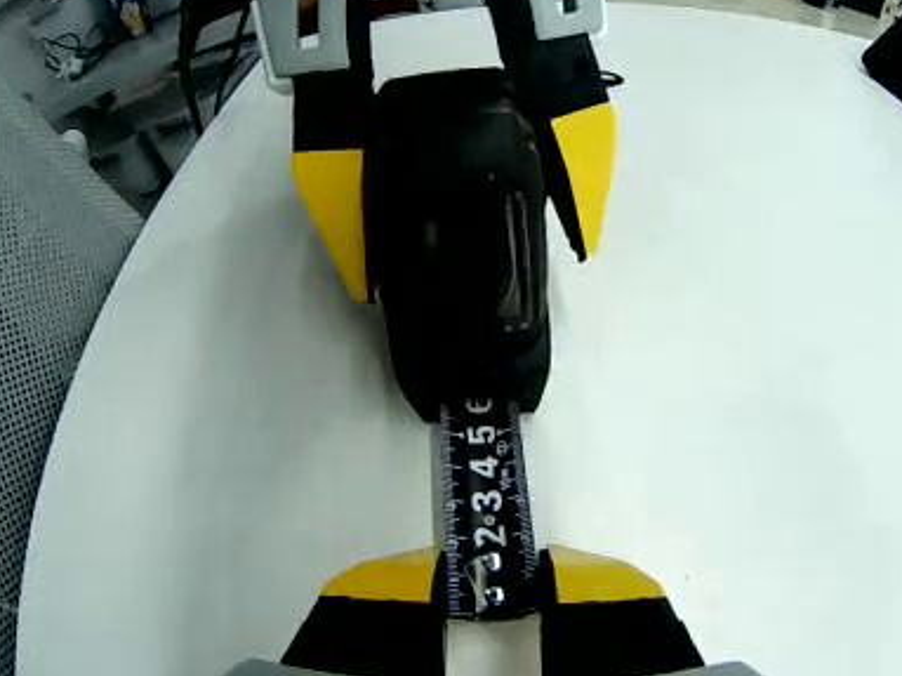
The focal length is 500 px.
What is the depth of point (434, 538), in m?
0.131
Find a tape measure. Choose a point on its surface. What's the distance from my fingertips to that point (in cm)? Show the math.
Where the fingertips would meet: pixel (493, 545), depth ≈ 12.5 cm
Tape measure: pixel (483, 474), depth ≈ 13.0 cm
Forward = object depth - fingertip depth = 13.0 - 12.5 = 0.5 cm
Right of the fingertips ≈ -0.3 cm
Down from the fingertips ≈ -1.9 cm
Distance = sqrt(forward^2 + right^2 + down^2) = sqrt(0.5^2 + (-0.3)^2 + (-1.9)^2) = 2.0 cm
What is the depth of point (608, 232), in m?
0.202
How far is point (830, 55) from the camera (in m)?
0.344
